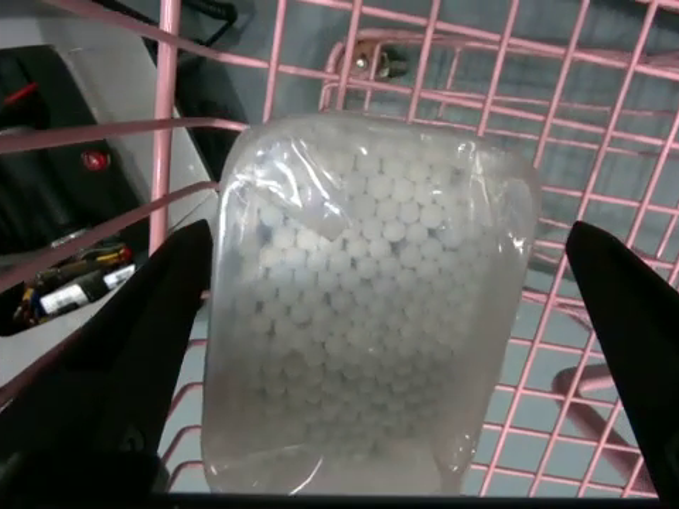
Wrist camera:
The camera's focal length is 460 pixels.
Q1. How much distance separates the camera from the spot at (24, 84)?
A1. Around 0.55 m.

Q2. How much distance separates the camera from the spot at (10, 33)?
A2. Around 0.51 m.

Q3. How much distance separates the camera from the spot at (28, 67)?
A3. Around 0.53 m.

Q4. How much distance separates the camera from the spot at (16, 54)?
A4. Around 0.53 m.

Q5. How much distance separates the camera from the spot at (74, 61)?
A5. Around 0.52 m.

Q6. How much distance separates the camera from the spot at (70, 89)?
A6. Around 0.54 m.

